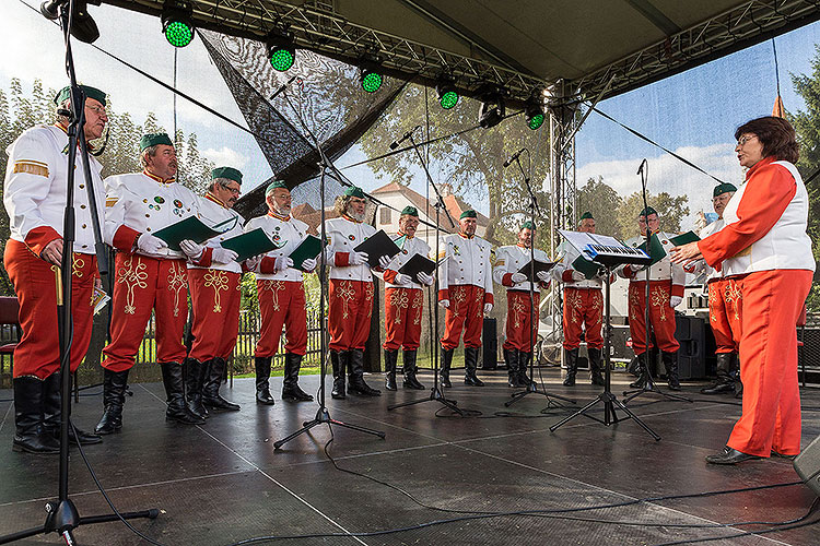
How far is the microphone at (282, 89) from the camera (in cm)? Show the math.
Edge pixels: (269, 99), (297, 76)
Real span parallel to the image plane ≈ 39.5 cm
Span in the image = √((297 − 269)² + (99 − 76)²) = 36 px
Focal length ≈ 570 px
Distance from the camera = focal length × real span / span in the image = 570 × 39.5 / 36 = 625.4 cm
